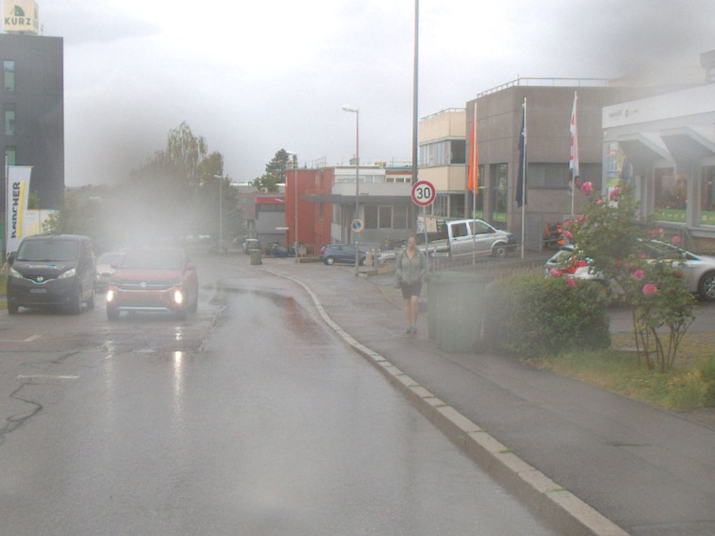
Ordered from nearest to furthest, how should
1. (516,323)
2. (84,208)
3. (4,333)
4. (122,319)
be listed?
1. (516,323)
2. (4,333)
3. (122,319)
4. (84,208)

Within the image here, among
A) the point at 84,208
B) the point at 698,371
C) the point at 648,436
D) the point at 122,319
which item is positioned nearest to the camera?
the point at 648,436

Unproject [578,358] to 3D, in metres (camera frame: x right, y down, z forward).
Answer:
(2.57, 1.01, 12.31)

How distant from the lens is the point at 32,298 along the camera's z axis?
918 inches

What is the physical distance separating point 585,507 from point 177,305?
17.4 metres

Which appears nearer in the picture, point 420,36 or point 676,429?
point 676,429

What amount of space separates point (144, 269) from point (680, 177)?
22382 mm

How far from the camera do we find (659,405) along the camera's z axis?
937 centimetres

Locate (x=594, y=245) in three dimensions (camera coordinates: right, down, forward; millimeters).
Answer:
(2728, -252, 12153)

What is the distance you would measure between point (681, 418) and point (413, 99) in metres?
16.8

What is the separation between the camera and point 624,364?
1216 centimetres

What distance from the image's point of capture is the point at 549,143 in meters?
51.2

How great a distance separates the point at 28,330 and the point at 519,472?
13395 millimetres

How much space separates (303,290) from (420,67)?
13.2 meters

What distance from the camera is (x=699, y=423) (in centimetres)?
869

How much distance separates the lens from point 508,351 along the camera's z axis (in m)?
14.8

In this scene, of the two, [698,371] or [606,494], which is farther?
[698,371]

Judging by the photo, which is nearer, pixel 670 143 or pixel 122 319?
pixel 122 319

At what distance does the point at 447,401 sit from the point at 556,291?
13.4ft

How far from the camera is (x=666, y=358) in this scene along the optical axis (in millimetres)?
13809

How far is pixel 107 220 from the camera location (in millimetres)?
54455

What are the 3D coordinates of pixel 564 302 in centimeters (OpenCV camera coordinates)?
(265, 42, 1359)

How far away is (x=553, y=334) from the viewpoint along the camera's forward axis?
44.7 ft
